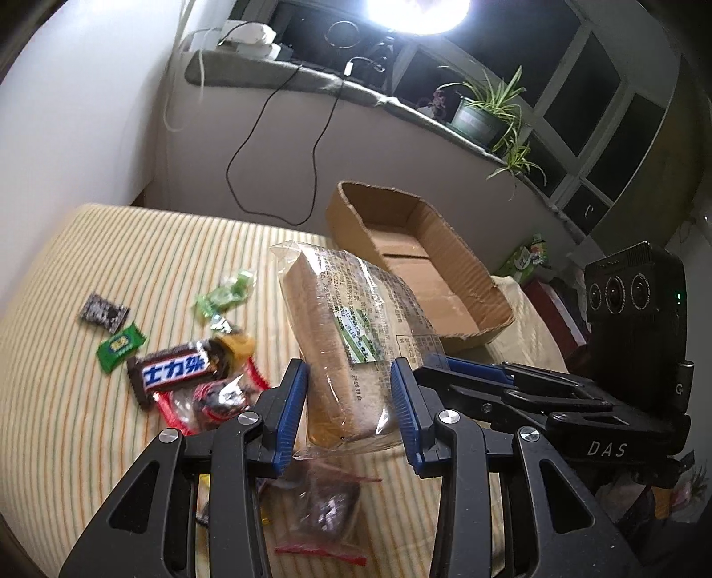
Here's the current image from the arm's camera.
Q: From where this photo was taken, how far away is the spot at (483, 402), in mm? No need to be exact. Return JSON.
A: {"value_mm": 100}
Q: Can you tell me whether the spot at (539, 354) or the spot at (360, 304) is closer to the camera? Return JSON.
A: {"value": "spot at (360, 304)"}
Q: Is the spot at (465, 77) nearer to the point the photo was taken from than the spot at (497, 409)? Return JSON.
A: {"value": false}
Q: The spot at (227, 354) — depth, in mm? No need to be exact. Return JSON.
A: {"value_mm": 187}
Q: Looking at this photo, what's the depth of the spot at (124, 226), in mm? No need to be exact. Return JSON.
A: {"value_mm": 223}
